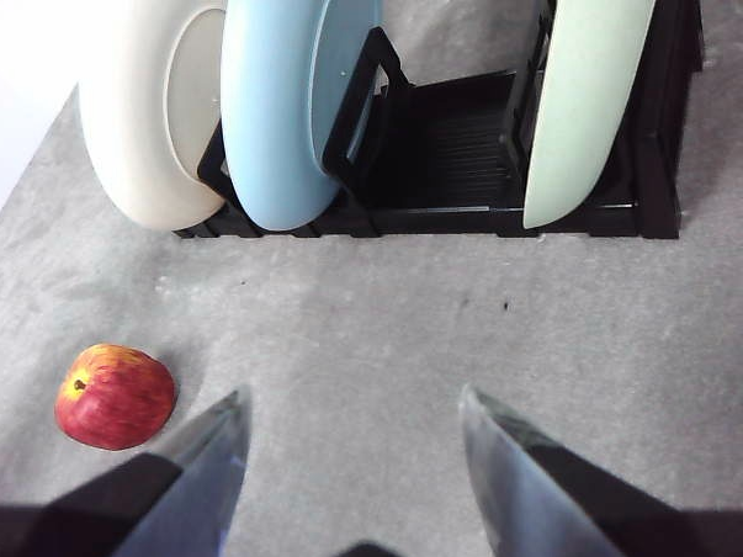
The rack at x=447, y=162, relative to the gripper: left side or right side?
right
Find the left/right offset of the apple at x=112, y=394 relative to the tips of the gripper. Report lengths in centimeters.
left 16.2
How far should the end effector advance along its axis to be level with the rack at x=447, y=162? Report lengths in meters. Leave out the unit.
0.261
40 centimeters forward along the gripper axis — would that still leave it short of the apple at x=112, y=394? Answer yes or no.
No
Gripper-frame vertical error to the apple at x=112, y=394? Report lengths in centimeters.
down 12.3
